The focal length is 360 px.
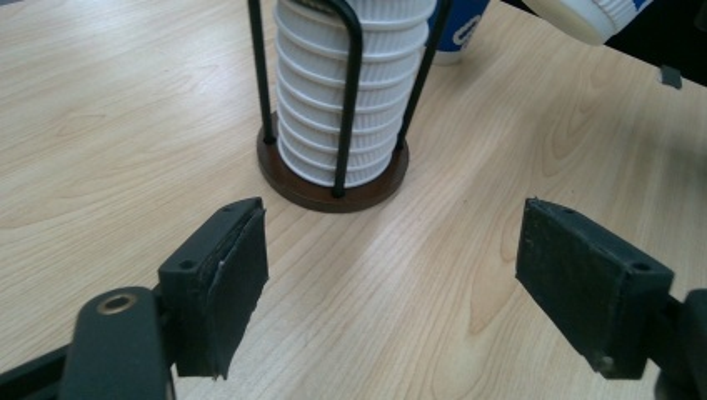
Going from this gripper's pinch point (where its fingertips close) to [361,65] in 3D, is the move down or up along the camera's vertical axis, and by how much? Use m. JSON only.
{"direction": "up", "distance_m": 0.064}

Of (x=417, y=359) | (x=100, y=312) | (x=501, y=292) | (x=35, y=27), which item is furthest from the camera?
(x=35, y=27)

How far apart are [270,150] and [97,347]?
0.197 metres

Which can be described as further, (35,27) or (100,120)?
(35,27)

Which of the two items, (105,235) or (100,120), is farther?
(100,120)

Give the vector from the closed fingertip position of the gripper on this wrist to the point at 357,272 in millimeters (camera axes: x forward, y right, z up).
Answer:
(95, -8, -35)

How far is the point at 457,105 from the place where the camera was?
12.76 inches

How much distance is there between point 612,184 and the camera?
0.288 metres

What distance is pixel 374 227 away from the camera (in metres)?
0.228

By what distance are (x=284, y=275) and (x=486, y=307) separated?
11.5cm

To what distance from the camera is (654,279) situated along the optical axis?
6.4 centimetres

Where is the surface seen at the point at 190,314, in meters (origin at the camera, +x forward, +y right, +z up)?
(0.066, -0.030, -0.021)

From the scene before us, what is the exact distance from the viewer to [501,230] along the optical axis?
0.793ft

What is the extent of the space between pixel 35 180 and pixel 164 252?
0.315ft

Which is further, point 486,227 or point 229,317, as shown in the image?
point 486,227

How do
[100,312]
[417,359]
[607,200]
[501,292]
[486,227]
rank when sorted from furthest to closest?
[607,200] > [486,227] > [501,292] > [417,359] > [100,312]

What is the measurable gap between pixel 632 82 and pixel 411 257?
37.4 centimetres

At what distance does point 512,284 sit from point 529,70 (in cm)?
27.0

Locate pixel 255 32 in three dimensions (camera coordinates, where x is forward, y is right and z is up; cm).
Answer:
(18.6, -5.0, 8.7)

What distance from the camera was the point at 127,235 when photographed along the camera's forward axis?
20.0 centimetres

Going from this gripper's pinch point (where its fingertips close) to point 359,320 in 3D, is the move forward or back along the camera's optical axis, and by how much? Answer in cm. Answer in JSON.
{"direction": "forward", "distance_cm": 7.7}

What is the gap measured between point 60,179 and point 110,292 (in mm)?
203

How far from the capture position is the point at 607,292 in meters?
0.068

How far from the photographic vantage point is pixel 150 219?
209 millimetres

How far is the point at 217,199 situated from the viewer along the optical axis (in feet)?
0.737

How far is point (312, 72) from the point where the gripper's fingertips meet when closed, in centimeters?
9.4

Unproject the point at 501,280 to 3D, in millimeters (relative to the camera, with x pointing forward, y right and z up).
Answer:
(216, 90, -49)
